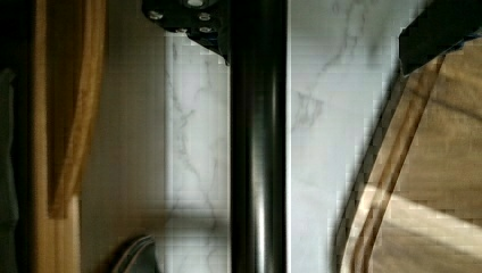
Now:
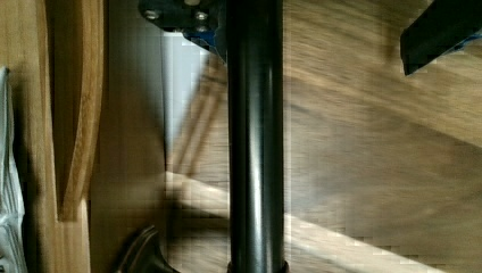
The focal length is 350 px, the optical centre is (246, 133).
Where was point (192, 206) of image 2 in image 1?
[391, 226]
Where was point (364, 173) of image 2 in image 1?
out of view
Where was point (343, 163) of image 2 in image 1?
out of view
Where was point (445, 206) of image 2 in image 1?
out of view
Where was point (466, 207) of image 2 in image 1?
out of view
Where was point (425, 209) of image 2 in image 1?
out of view
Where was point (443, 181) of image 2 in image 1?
out of view
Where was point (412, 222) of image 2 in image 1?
out of view
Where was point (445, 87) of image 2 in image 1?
out of view
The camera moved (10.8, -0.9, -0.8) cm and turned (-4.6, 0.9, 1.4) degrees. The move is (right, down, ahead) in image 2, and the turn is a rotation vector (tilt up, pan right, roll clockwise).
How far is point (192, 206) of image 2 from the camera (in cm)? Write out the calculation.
Same point in image 1: (391, 226)
Lens distortion: small
Corrected for the turn = (391, 226) rotated by (4.6, -0.9, -1.4) degrees = (384, 193)
Disparity in x = 384 - 192 = 192 px
Pixels from centre = 384 - 246 = 138 px
Depth = (focal length * move right - pixels from centre * move ahead) / disparity = (350 * 10.8 - 138 * (-0.8)) / 192 = (3780 - (-110.4)) / 192 = 3890.4 / 192 = 20.3 cm
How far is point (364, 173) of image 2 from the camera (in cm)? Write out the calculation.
Same point in image 1: out of view, so can't triangulate
Estimated depth ≈ 20.1 cm
